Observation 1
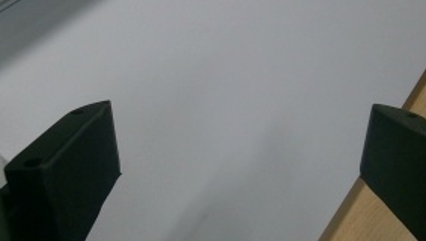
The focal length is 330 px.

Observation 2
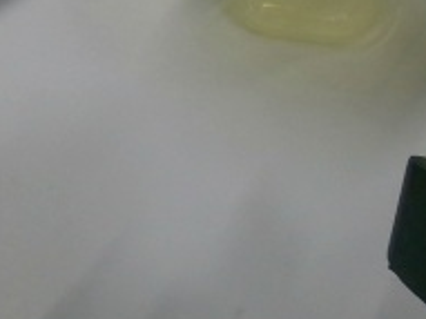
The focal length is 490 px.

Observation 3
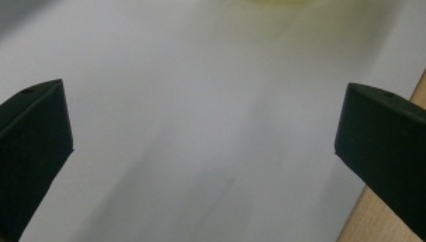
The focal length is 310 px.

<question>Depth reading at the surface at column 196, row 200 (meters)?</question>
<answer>0.128 meters</answer>
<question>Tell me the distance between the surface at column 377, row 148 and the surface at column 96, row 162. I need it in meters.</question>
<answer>0.106 meters</answer>
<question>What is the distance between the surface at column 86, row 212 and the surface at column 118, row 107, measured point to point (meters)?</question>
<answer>0.050 meters</answer>
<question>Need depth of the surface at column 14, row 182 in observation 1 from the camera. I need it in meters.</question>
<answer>0.070 meters</answer>
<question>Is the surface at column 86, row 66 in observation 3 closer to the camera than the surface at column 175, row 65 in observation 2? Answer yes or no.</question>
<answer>yes</answer>
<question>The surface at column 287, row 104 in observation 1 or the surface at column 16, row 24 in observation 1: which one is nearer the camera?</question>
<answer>the surface at column 287, row 104 in observation 1</answer>
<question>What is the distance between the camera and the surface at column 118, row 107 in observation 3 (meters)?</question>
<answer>0.145 meters</answer>
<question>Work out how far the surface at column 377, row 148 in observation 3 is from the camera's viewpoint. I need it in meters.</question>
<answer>0.081 meters</answer>
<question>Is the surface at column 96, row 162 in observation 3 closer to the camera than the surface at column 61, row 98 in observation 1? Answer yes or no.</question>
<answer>yes</answer>
